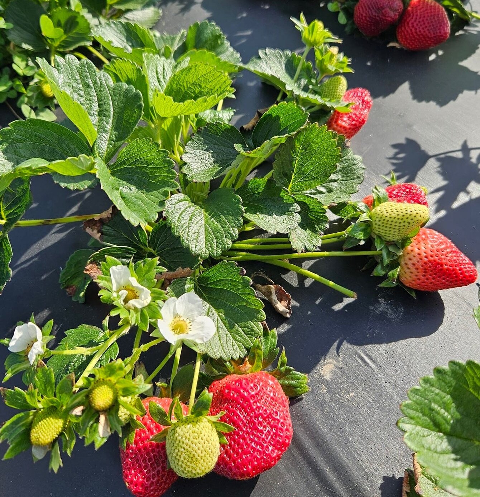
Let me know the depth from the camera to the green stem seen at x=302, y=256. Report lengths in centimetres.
From the viewpoint of this photo, the green stem seen at x=302, y=256 is 34.2 centimetres away.
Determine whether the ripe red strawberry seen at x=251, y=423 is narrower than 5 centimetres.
Yes.
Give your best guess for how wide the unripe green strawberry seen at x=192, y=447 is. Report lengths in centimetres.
A grasp on the unripe green strawberry seen at x=192, y=447 requires a jaw opening of about 2.2 centimetres.
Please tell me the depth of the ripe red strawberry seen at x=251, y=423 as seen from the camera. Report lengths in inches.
Seen from the camera, the ripe red strawberry seen at x=251, y=423 lies at a depth of 10.8 inches.
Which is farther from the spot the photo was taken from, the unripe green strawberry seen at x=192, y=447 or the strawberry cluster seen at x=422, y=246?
Between the strawberry cluster seen at x=422, y=246 and the unripe green strawberry seen at x=192, y=447, the one that lies farther from the camera is the strawberry cluster.
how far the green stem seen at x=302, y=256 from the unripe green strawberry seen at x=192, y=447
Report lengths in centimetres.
The distance separating the green stem seen at x=302, y=256 and the unripe green strawberry seen at x=192, y=447 is roughly 13.1 centimetres.
